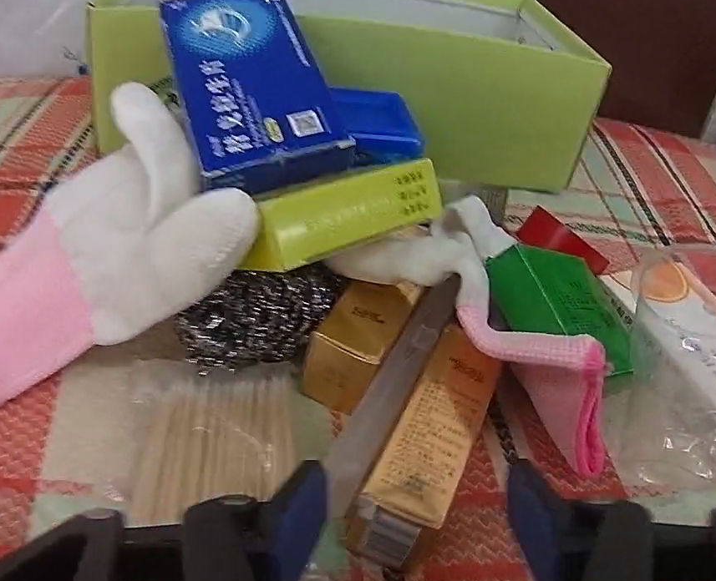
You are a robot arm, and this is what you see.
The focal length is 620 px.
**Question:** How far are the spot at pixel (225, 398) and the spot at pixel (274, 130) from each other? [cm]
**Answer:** About 9.6 cm apart.

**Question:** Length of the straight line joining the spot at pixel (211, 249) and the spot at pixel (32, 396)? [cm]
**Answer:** Around 10.0 cm, point to point.

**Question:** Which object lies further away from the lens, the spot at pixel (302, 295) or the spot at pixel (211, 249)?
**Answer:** The spot at pixel (302, 295) is further.

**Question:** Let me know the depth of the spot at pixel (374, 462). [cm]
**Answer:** Approximately 17.2 cm.

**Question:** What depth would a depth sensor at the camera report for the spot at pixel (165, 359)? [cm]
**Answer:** That's 22.2 cm.

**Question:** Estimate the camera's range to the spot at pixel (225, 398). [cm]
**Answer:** It's roughly 21.2 cm from the lens.

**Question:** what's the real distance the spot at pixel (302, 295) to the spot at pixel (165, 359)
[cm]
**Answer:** My estimate is 5.8 cm.

